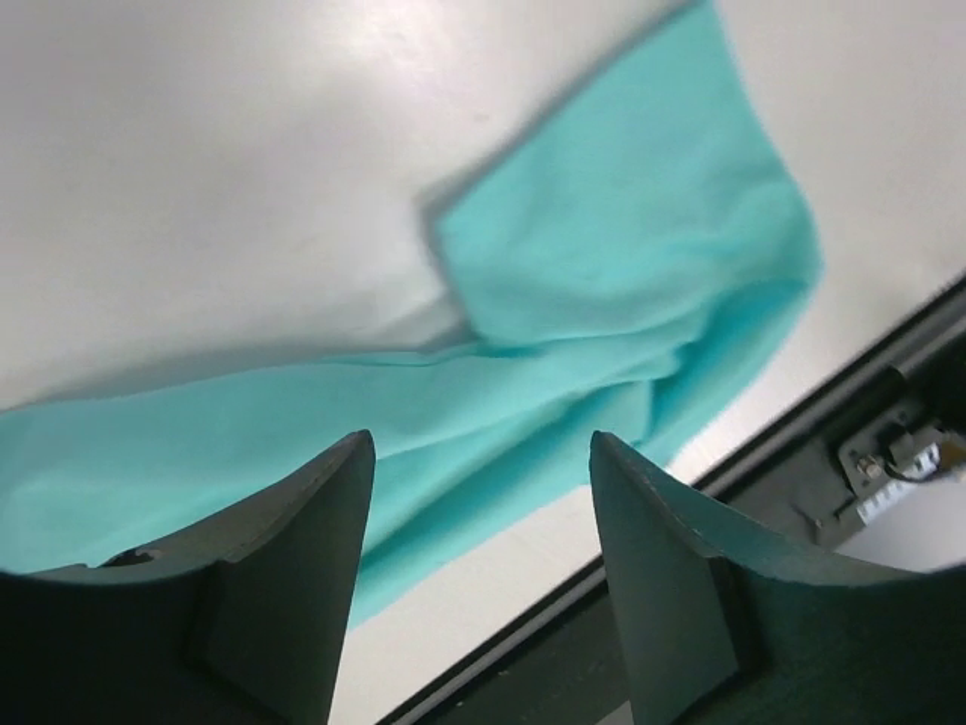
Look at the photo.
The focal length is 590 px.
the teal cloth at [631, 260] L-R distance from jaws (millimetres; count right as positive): +68
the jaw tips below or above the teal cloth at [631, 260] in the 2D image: below
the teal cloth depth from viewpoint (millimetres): 274
